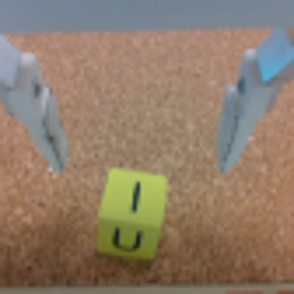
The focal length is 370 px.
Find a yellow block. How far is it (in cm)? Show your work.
Pixel: (131, 218)
Edge pixels: (126, 252), (137, 173)
Size in the image = √((137 - 126)² + (252 - 173)²) = 80 px
Actual size ≈ 4.4 cm
Depth = focal length · actual size / size in the image = 370 · 4.4 / 80 = 20.4 cm
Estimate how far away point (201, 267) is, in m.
0.214
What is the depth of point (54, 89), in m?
0.308
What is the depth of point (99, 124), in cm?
28.6
